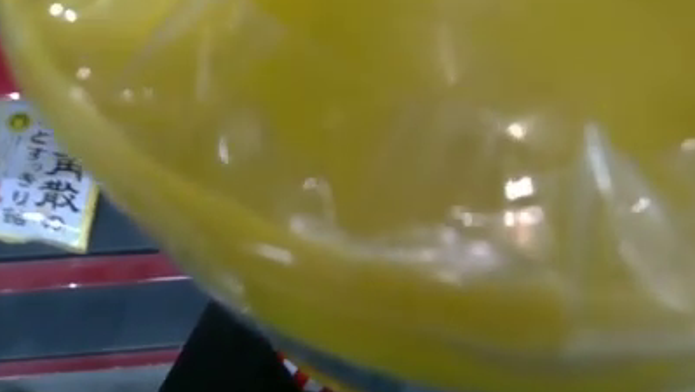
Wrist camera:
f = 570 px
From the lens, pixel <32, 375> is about 105.7 centimetres away.
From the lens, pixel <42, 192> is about 66.9 centimetres away.
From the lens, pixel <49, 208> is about 66.6 centimetres away.
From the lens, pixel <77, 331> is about 102.4 centimetres away.
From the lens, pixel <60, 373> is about 107.2 centimetres away.
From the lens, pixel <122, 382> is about 107.9 centimetres away.
